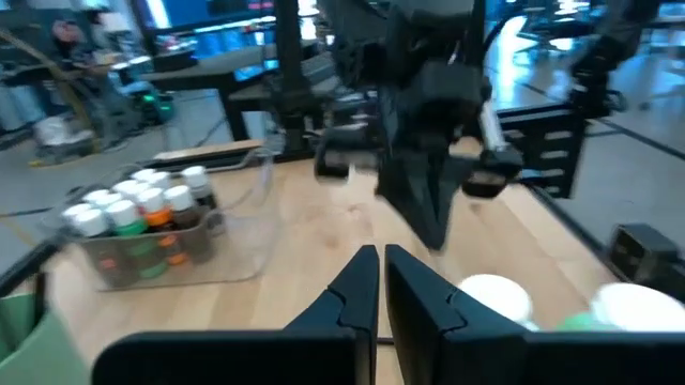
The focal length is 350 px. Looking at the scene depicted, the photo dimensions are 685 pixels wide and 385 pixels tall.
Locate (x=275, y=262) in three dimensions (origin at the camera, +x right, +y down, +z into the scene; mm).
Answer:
(-88, 84, 437)

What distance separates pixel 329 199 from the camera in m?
0.558

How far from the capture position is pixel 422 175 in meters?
0.274

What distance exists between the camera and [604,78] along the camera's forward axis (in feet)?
2.135

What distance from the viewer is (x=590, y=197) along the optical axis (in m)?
1.847

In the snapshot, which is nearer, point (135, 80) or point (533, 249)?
point (533, 249)

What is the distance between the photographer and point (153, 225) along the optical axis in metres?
0.428

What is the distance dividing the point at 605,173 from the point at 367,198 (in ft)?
6.915

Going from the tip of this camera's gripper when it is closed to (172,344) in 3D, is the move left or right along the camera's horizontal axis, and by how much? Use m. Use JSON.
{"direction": "left", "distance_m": 0.028}

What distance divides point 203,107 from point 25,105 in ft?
6.253

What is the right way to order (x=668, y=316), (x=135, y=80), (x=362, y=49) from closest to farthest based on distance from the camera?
(x=668, y=316)
(x=362, y=49)
(x=135, y=80)

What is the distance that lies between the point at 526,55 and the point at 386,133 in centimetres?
511.6

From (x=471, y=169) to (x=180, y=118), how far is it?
4.996m

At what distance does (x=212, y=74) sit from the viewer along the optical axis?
1097 mm

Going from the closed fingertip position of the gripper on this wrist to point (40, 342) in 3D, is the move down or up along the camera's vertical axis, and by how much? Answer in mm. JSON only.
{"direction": "down", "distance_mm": 73}

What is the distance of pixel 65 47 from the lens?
146.20 inches

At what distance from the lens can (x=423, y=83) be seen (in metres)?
0.271

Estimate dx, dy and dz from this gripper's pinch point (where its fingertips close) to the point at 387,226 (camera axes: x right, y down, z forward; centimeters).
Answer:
(4.7, 2.2, 36.0)

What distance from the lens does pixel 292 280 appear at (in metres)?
0.402

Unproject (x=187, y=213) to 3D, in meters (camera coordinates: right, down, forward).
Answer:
(-0.193, 0.021, 0.424)

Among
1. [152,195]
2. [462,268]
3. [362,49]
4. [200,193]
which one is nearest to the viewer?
[362,49]

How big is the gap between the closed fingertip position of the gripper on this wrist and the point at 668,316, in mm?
103

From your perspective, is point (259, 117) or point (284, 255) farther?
point (259, 117)

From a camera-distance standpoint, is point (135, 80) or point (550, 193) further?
point (135, 80)

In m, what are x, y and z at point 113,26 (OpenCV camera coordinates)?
(-2.782, -2.046, 4.123)

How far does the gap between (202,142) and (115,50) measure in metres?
1.854

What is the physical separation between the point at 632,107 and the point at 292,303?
3542 mm
